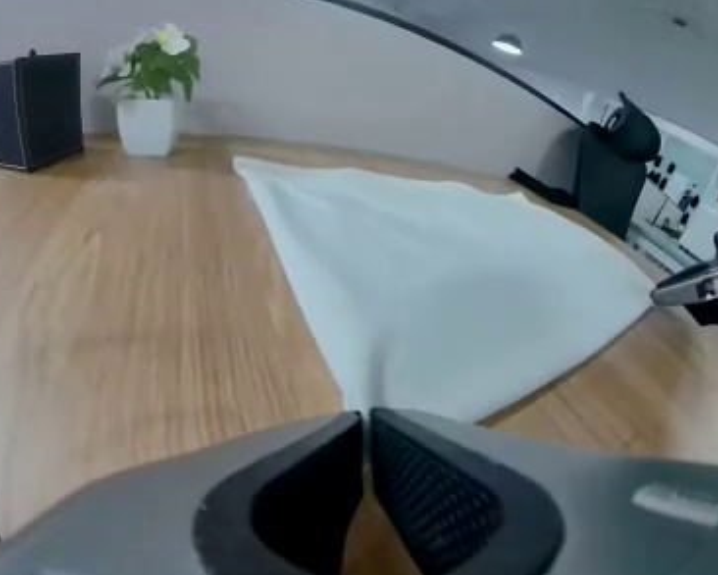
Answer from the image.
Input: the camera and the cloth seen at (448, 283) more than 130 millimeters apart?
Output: Yes.
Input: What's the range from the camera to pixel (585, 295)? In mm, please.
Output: I'd estimate 259 millimeters.
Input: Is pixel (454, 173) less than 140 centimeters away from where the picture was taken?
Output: Yes.
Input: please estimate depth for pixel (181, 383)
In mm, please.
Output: I'd say 109 millimeters.
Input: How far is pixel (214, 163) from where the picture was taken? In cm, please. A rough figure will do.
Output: The camera is 30 centimeters from pixel (214, 163).
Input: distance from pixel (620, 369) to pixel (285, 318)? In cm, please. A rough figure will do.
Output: That's roughly 25 centimeters.
